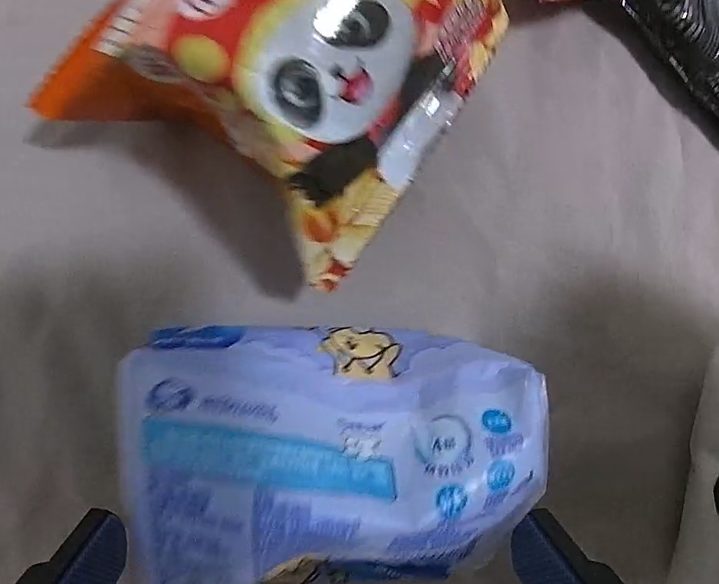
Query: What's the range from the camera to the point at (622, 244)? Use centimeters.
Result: From the lens, the point at (622, 244) is about 11.8 centimetres away.
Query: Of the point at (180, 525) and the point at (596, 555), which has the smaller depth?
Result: Between the point at (180, 525) and the point at (596, 555), the one that comes first in depth is the point at (180, 525).
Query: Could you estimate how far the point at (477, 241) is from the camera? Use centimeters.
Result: The estimated depth of the point at (477, 241) from the camera is 11.0 centimetres.
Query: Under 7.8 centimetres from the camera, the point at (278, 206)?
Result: no
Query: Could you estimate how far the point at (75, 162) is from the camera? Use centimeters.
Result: The point at (75, 162) sits 9.2 centimetres from the camera.
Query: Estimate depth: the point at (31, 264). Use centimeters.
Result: The point at (31, 264) has a depth from the camera of 9.1 centimetres.
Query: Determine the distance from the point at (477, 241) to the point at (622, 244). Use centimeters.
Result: From the point at (477, 241) to the point at (622, 244) it is 4.7 centimetres.
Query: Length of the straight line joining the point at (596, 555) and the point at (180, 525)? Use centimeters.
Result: A string stretched from the point at (596, 555) to the point at (180, 525) would measure 12.6 centimetres.
